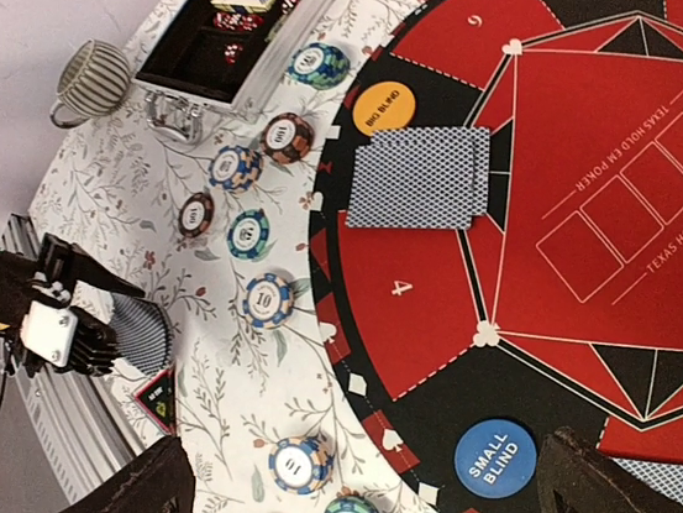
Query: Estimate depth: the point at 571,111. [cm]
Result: 24 centimeters
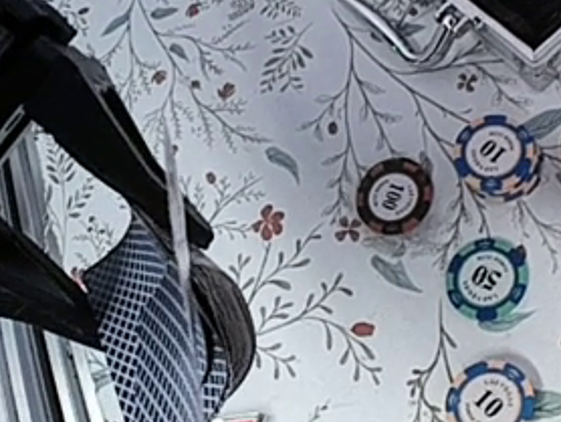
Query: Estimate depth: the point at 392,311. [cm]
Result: 33 centimeters
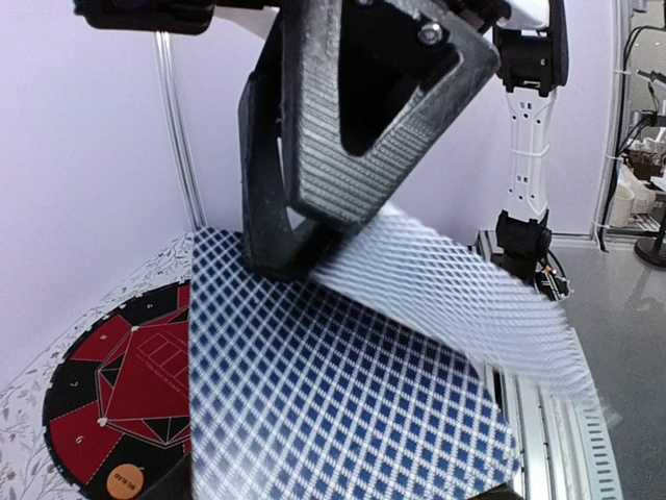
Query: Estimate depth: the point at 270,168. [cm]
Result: 10 centimeters
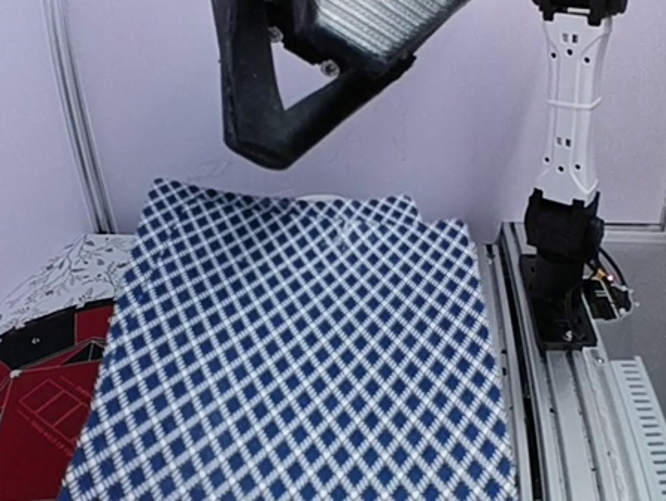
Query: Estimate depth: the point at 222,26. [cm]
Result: 12 centimeters
